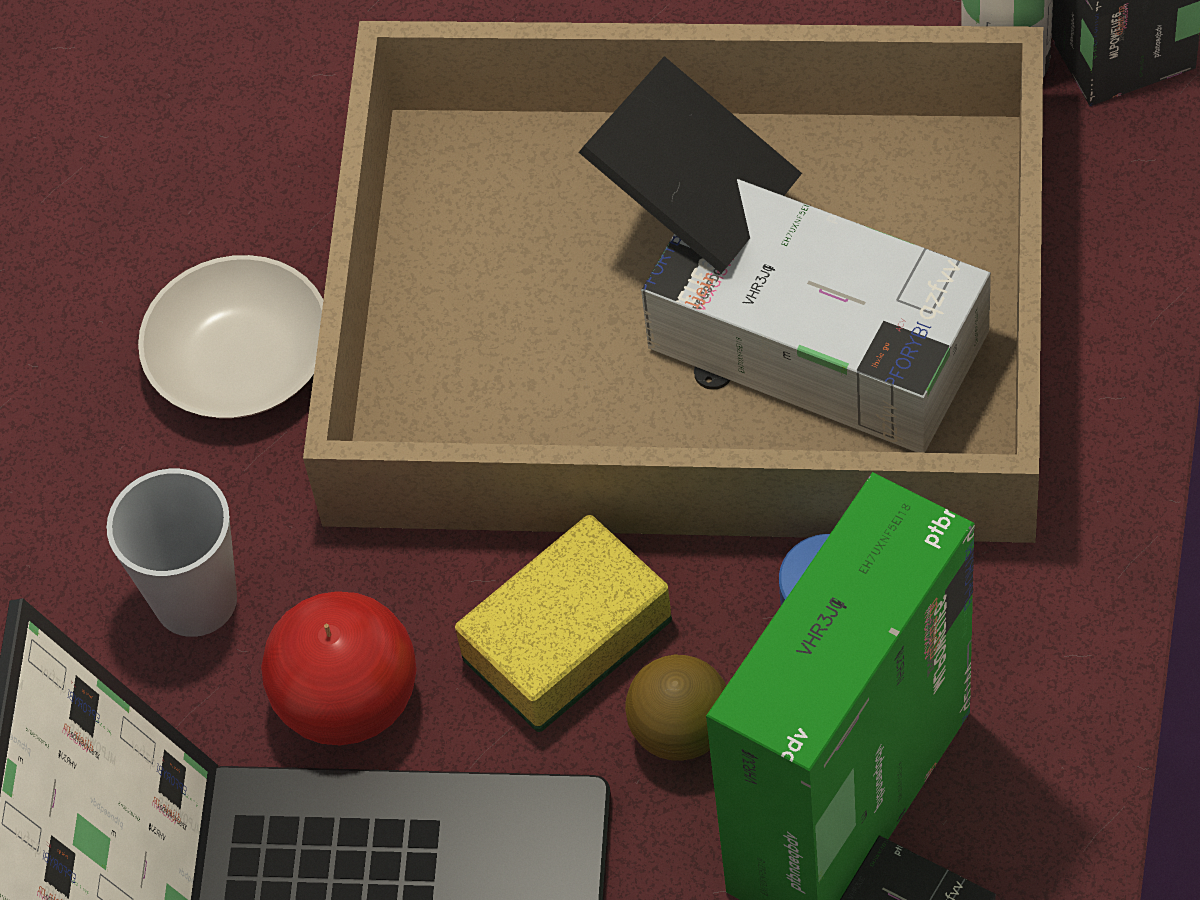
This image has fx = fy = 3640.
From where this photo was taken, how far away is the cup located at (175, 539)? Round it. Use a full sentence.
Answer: The distance from the camera to the cup located at (175, 539) comes out to 2.0 metres.
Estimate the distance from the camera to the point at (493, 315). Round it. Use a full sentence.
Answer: Judging by eye, the point at (493, 315) is 2.1 metres from the camera.
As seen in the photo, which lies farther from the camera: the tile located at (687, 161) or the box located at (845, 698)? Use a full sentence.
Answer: For the tile located at (687, 161) versus the box located at (845, 698), the deeper object is the tile.
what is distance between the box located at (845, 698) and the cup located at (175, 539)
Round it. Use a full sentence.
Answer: A string stretched from the box located at (845, 698) to the cup located at (175, 539) would measure 0.5 metres.
